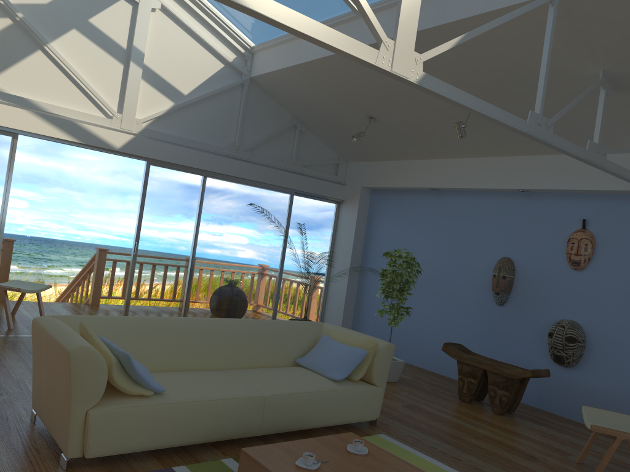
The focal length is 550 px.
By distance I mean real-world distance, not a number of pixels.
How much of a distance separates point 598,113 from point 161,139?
4356 millimetres

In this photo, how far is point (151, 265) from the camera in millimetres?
6193

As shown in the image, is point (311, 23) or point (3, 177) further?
point (3, 177)

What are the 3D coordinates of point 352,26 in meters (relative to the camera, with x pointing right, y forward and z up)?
(0.36, 5.34, 2.06)

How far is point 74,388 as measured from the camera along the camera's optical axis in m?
2.76

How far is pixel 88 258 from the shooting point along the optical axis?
471 inches

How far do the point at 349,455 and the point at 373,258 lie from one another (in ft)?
15.4

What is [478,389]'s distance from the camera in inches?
208

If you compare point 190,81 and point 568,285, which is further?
point 190,81

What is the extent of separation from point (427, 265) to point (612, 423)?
325 centimetres

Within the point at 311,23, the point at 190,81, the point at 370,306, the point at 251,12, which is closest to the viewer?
the point at 251,12

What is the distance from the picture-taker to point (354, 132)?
6.92 m

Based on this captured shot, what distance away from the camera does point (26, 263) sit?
11.4 m

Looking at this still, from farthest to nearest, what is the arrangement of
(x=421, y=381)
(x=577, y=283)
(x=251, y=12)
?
(x=421, y=381) > (x=577, y=283) > (x=251, y=12)

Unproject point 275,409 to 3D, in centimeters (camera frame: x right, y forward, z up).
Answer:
(-25, 351, -112)

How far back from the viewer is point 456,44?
305 cm

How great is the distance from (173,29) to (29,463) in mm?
4858

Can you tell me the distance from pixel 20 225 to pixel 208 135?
6.80 meters

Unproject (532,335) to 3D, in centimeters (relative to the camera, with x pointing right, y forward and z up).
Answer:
(225, 564, -103)

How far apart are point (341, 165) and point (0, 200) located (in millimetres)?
4317

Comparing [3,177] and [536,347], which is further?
[536,347]

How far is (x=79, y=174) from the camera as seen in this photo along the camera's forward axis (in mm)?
11788

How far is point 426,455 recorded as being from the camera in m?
3.74
